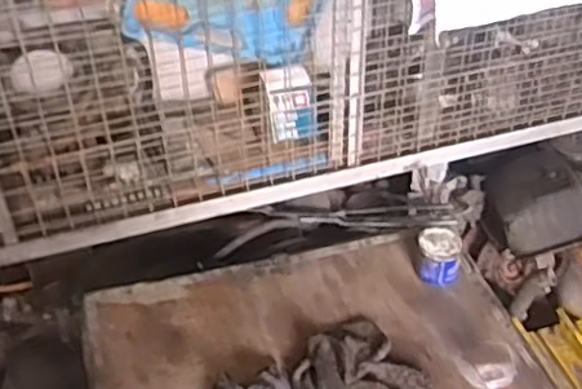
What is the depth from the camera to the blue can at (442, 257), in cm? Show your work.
Opposite edges: (439, 227), (439, 287)
Physical size across the line of sight ≈ 14.1 cm
Size in the image = 287 - 227 = 60 px
Focal length ≈ 740 px
Distance = focal length · physical size / size in the image = 740 · 14.1 / 60 = 173.9 cm
